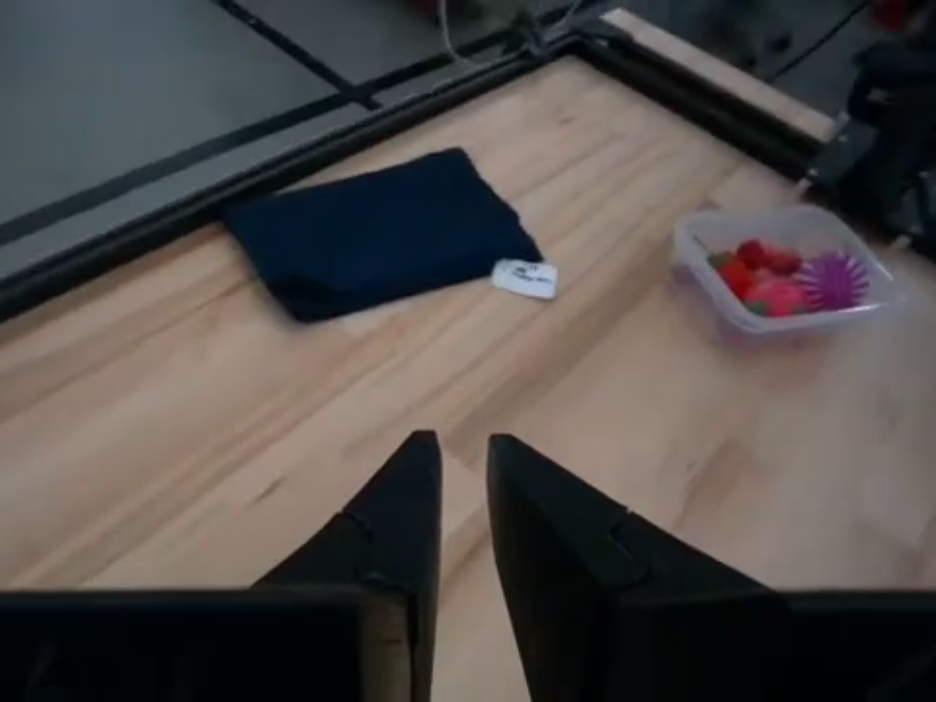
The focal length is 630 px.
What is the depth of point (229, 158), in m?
1.895
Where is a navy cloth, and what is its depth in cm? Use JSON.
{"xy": [377, 236], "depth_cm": 50.1}
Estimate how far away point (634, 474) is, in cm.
42.4
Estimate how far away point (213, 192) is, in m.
0.494
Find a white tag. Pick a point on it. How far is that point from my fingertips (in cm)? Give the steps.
Where the fingertips would meet: pixel (464, 467), depth ~ 11.0 cm
White tag: pixel (529, 279), depth ~ 51.6 cm
Forward = object depth - fingertip depth = 51.6 - 11.0 = 40.6 cm
Right of the fingertips ~ 9.0 cm
Down from the fingertips ~ -8.2 cm
Total distance = sqrt(forward**2 + right**2 + down**2) = sqrt(40.6**2 + 9.0**2 + (-8.2)**2) = 42.4 cm
